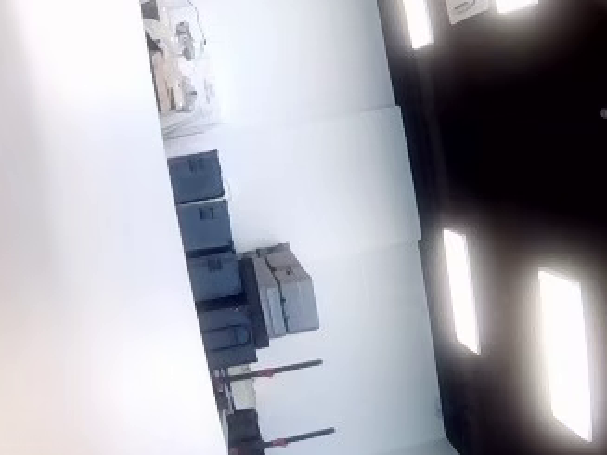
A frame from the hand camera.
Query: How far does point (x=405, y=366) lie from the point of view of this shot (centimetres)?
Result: Around 358.4 centimetres
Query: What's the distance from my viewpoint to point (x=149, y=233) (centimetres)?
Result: Around 34.9 centimetres
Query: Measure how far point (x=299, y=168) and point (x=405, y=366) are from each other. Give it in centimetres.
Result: Around 104.9 centimetres
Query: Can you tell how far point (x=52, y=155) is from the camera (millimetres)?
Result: Around 167 millimetres
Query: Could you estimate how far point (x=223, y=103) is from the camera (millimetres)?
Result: Around 3530 millimetres
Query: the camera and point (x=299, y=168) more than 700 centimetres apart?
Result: No
